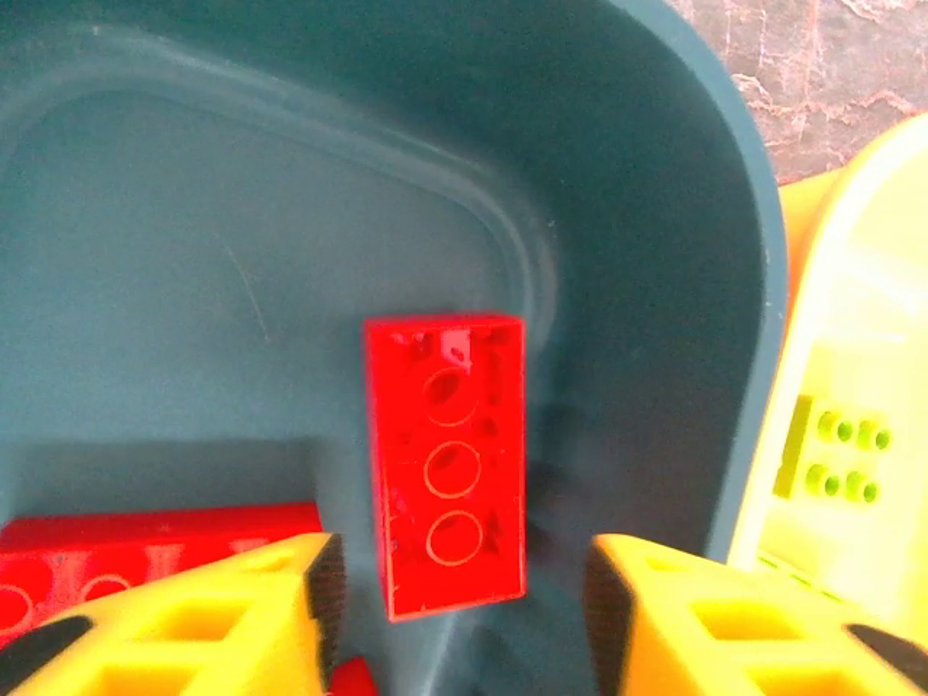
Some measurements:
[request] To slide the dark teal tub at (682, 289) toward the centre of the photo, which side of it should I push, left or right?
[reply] right
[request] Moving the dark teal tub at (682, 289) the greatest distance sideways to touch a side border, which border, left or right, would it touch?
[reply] left
